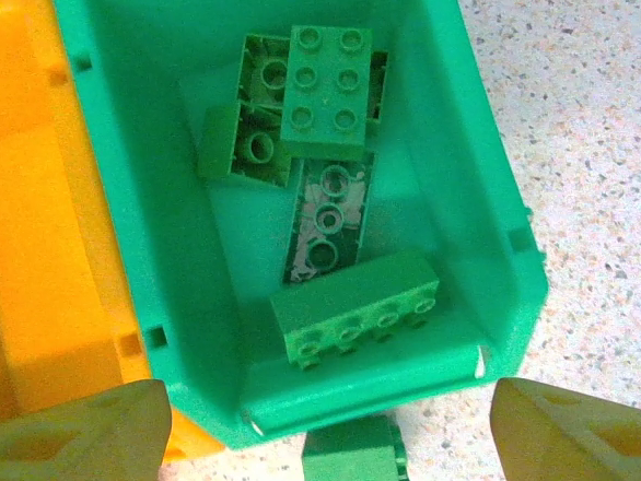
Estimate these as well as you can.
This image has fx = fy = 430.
the point at (248, 476) depth value: 0.208 meters
camera depth of the point at (268, 405): 0.159 meters
measured distance the point at (268, 405) to the point at (148, 91): 0.129 meters
distance the point at (38, 83) to the point at (572, 127): 0.237 meters
farther object (the point at (167, 368) | the point at (148, 91)): the point at (148, 91)
nearest to cam (the point at (38, 83)|the point at (109, 422)): the point at (109, 422)
camera range to the point at (572, 127): 0.199 meters
the point at (167, 368) → the point at (109, 422) length: 0.059 meters
